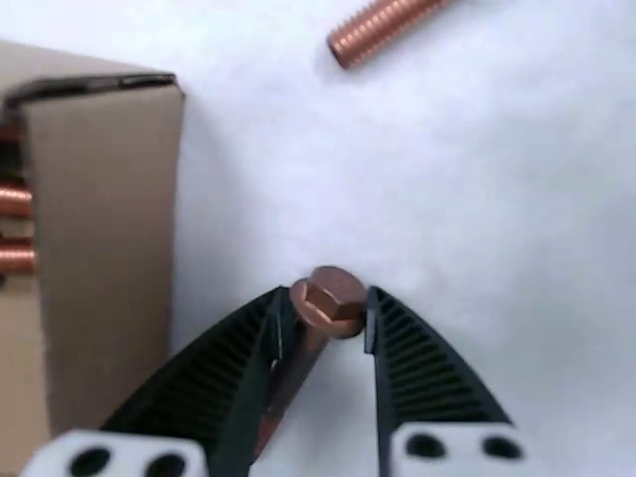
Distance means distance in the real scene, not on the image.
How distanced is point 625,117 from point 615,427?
0.337 feet

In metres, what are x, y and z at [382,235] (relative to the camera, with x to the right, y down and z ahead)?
(0.019, -0.002, 0.137)

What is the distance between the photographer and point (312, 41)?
0.122 metres

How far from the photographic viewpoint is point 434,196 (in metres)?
0.130

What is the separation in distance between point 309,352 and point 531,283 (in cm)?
7.0

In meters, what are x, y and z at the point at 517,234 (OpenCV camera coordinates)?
(0.058, -0.002, 0.131)

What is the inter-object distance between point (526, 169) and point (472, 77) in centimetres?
2.9

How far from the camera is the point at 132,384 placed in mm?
137

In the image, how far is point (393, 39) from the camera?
119 mm

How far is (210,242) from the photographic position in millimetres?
146

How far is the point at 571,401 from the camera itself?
0.150 metres

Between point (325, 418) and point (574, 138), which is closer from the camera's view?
point (574, 138)

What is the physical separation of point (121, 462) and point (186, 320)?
0.299 feet

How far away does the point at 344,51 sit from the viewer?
0.388ft

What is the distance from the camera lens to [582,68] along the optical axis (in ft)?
0.380

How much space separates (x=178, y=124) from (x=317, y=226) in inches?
2.01

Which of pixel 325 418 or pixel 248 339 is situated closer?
pixel 248 339

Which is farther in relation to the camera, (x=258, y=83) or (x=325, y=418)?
(x=325, y=418)

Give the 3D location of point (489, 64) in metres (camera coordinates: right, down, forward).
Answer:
(0.045, -0.046, 0.118)

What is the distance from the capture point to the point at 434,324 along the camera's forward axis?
0.145m
